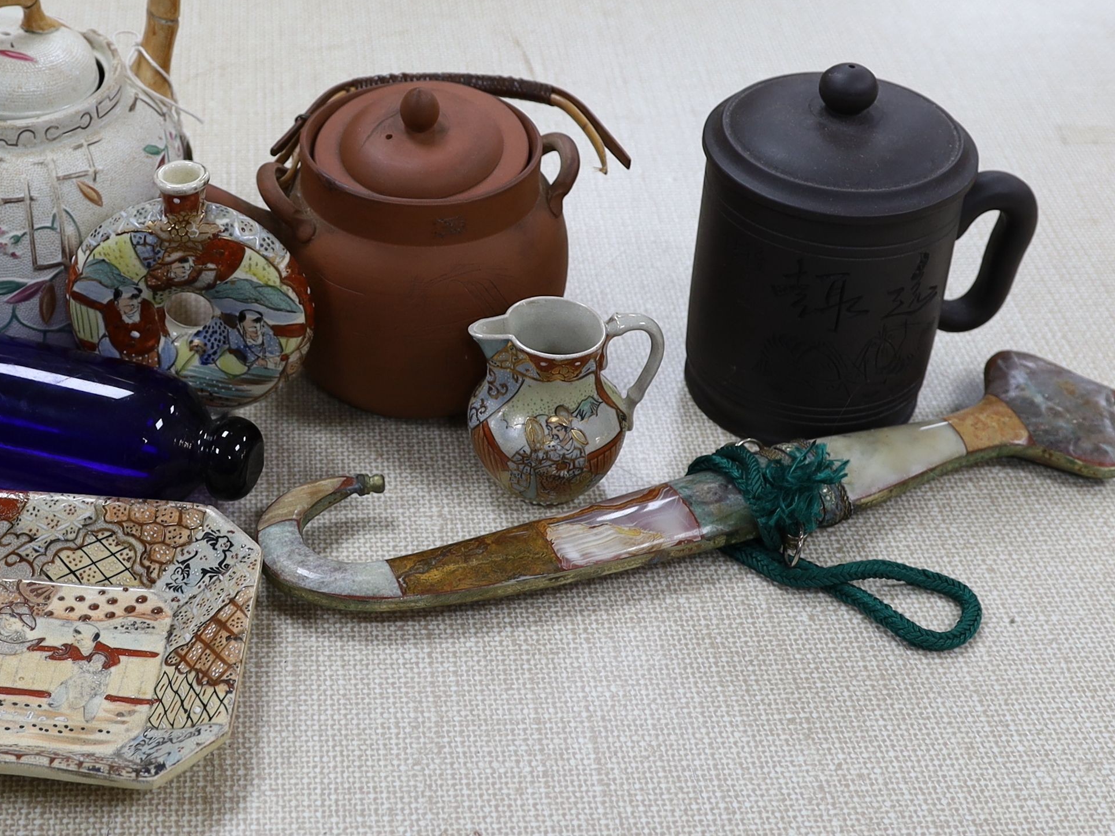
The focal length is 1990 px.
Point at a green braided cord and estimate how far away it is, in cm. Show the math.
Pixel: (803, 515)
Opposite edges: (702, 456), (964, 643)
Span in the image = √((964 - 702)² + (643 - 456)²) = 322 px
Physical span ≈ 11.5 cm
Distance = focal length × physical span / span in the image = 1990 × 11.5 / 322 = 71.1 cm
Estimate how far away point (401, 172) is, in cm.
71.9
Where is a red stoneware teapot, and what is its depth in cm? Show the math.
Pixel: (422, 226)
Opposite edges: (346, 399), (484, 78)
Span in the image = √((484 - 346)² + (399 - 78)²) = 349 px
Physical span ≈ 12.9 cm
Distance = focal length × physical span / span in the image = 1990 × 12.9 / 349 = 73.6 cm
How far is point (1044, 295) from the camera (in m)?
0.858
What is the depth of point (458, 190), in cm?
72.3
